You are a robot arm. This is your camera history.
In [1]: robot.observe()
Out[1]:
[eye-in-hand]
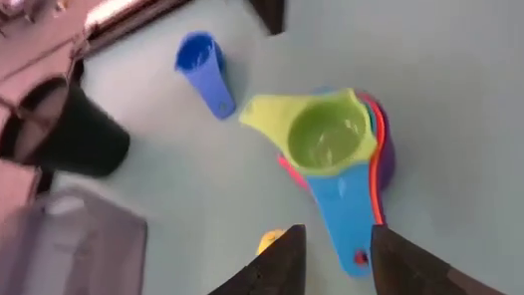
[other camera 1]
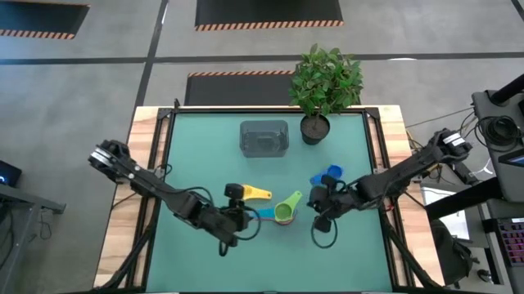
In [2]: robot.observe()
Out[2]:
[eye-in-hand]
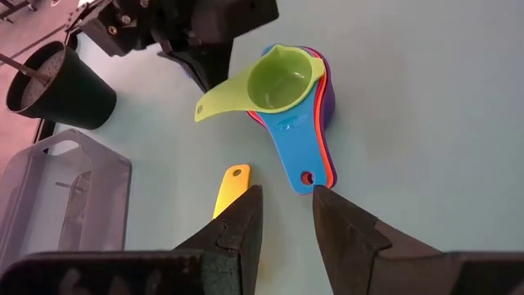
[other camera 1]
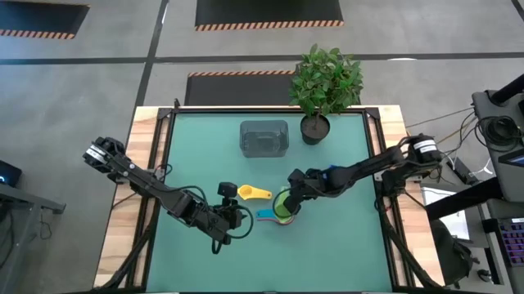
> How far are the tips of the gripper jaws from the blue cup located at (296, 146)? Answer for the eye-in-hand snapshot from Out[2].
about 10.0 centimetres
